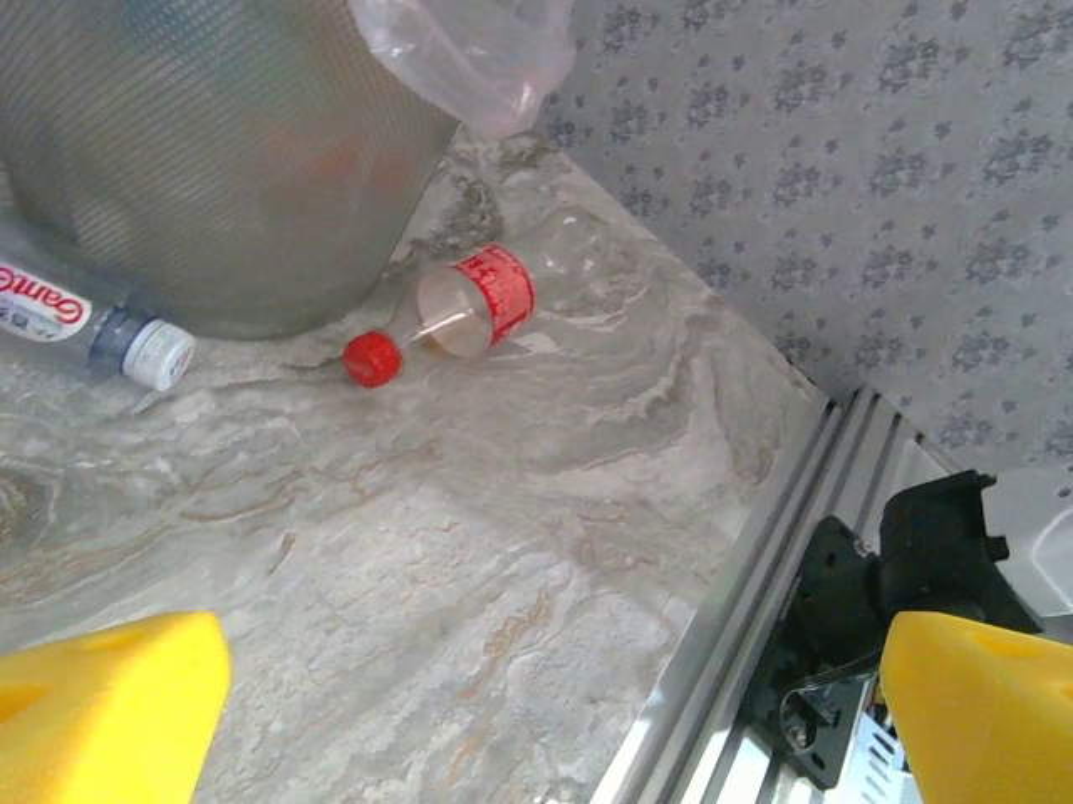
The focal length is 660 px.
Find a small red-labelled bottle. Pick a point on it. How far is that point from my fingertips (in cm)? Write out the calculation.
Where the fingertips would meet: pixel (554, 650), depth ≈ 9.3 cm
Small red-labelled bottle: pixel (466, 305), depth ≈ 40.1 cm
Forward = object depth − fingertip depth = 40.1 − 9.3 = 30.8 cm
Right of the fingertips ≈ -4.9 cm
Down from the fingertips ≈ -9.4 cm
Total distance = √(forward² + right² + down²) = √(30.8² + (-4.9)² + (-9.4)²) = 32.6 cm
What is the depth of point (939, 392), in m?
0.647
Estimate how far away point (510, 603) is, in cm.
36.3
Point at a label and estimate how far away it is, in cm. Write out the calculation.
Pixel: (39, 310)
Edge pixels: (25, 339), (48, 281)
Apparent size = √((48 − 25)² + (339 − 281)²) = 62 px
True size ≈ 2.7 cm
Distance = focal length × true size / apparent size = 660 × 2.7 / 62 = 28.7 cm
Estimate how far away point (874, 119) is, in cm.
56.7
